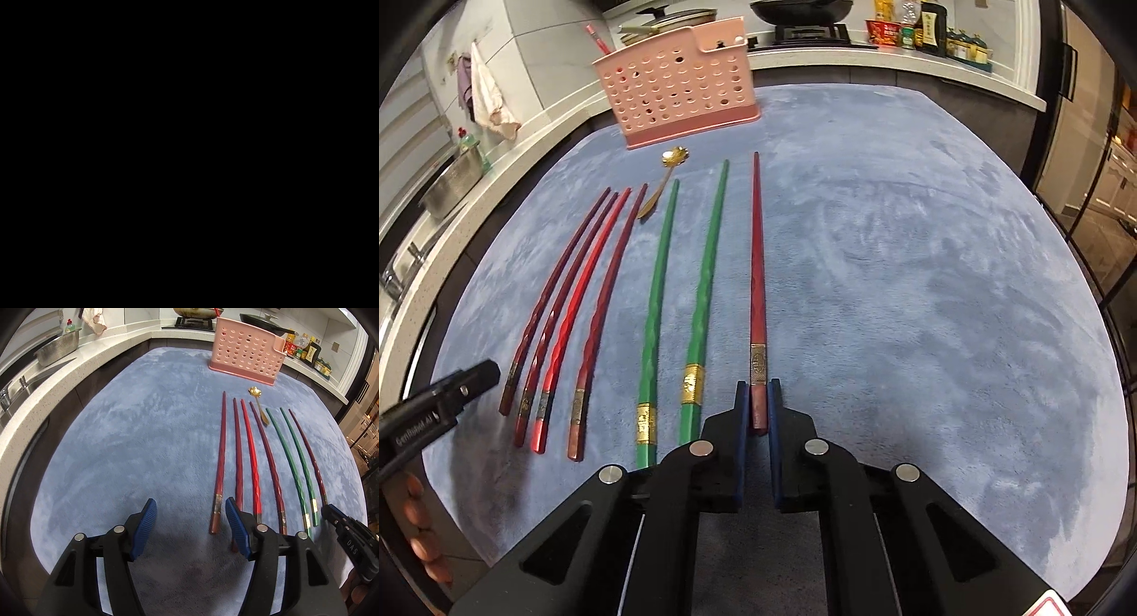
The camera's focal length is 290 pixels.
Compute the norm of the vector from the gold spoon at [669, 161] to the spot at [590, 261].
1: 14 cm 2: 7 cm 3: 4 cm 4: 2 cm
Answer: 1
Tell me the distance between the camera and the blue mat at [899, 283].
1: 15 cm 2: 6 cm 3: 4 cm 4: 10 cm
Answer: 1
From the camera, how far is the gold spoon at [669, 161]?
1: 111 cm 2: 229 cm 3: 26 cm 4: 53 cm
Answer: 3
